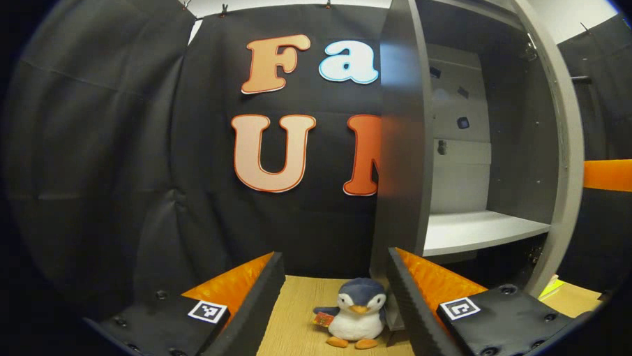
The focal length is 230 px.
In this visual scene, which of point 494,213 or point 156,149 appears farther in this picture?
point 156,149

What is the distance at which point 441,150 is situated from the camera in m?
0.560

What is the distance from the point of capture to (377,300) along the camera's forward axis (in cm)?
36.9

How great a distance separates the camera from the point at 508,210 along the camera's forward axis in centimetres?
44.2

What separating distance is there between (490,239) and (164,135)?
1.049 meters

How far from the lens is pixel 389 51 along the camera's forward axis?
1.560 ft

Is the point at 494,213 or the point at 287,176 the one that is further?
the point at 287,176

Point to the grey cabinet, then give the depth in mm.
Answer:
(402, 130), 404 mm

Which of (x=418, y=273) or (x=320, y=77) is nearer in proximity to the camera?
(x=418, y=273)

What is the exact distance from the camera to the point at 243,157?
788mm

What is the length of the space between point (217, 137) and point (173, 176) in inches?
10.19

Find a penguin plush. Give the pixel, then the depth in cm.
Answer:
[356,317], 38.1 cm

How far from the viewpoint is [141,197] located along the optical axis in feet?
2.031

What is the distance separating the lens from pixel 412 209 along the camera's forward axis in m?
0.335

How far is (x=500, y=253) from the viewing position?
43.4 cm

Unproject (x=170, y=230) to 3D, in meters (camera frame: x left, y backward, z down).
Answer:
(0.575, -0.730, 0.254)

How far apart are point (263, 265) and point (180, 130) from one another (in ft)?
2.797

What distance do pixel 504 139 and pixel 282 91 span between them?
77.9 centimetres

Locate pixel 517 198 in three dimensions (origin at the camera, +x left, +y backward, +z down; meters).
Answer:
(-0.525, -0.407, 0.084)

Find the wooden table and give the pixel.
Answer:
[298,345]
